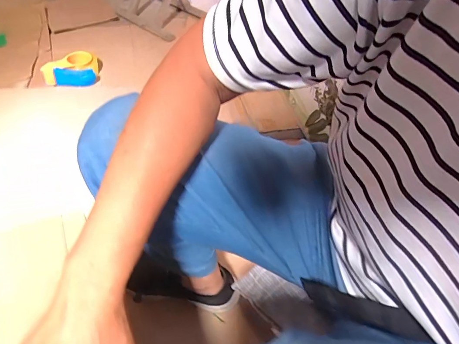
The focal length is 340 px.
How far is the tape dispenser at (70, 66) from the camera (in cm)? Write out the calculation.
Edges: (41, 68), (100, 68)
Physical span ≈ 18.5 cm
Apparent span = 100 - 41 = 59 px
Distance from the camera = focal length × physical span / apparent span = 340 × 18.5 / 59 = 106.6 cm
